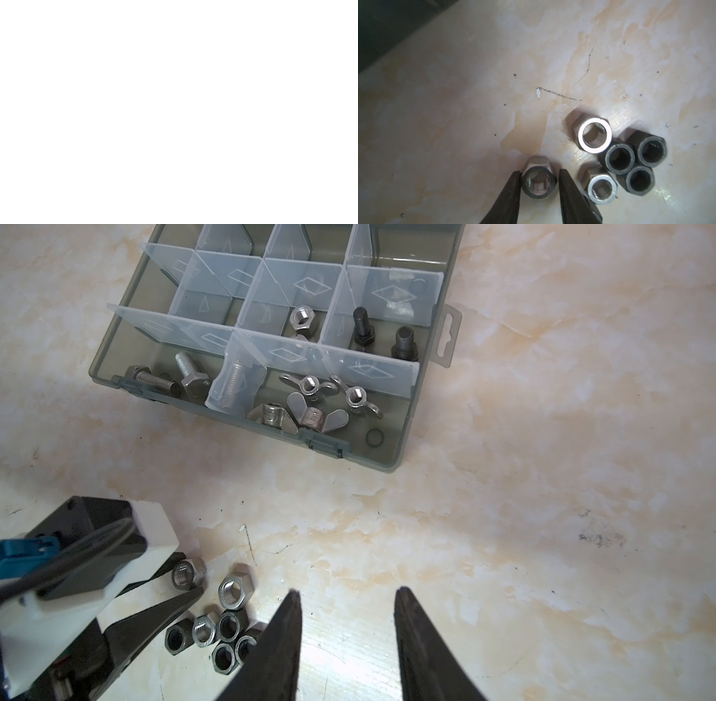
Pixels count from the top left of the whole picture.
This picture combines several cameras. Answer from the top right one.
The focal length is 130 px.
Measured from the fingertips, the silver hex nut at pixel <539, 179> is 5mm away.
